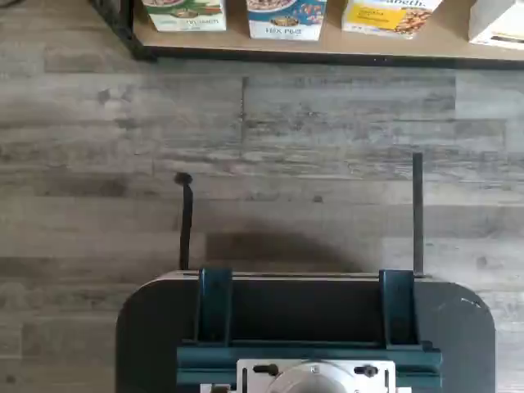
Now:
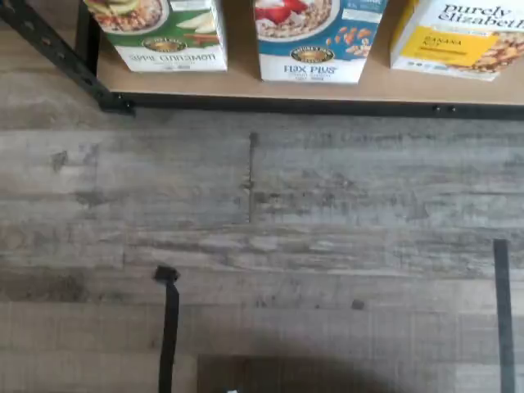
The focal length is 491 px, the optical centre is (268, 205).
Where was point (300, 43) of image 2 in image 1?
[276, 13]
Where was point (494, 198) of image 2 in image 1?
[415, 124]
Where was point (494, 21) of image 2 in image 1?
[400, 1]
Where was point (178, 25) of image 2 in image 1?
[195, 1]
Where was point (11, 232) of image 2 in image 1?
[70, 148]
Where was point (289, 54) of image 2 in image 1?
[269, 20]
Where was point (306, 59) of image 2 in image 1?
[281, 24]
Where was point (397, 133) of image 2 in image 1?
[348, 77]
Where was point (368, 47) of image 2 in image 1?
[321, 16]
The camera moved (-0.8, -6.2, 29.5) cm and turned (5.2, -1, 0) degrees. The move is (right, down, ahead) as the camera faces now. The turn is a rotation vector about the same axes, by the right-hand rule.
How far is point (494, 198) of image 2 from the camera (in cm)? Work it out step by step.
Same point in image 1: (415, 124)
Lens distortion: small
Corrected for the turn = (415, 124) rotated by (-5.2, 1, 0) degrees = (423, 169)
Disparity in x = 423 - 494 = -71 px
Pixels from centre = 423 - 268 = 155 px
Depth = (focal length * move right - pixels from centre * move ahead) / disparity = (491 * (-0.8) - 155 * 29.5) / (-71) = (-392.8 - 4572.5) / (-71) = -4965.3 / (-71) = 69.9 cm
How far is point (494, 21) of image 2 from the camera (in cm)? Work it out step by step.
Same point in image 1: (400, 1)
Lens distortion: small
Corrected for the turn = (400, 1) rotated by (-5.2, 1, 0) degrees = (405, 51)
Disparity in x = 405 - 494 = -89 px
Pixels from centre = 405 - 268 = 137 px
Depth = (focal length * move right - pixels from centre * move ahead) / disparity = (491 * (-0.8) - 137 * 29.5) / (-89) = (-392.8 - 4041.5) / (-89) = -4434.3 / (-89) = 49.8 cm
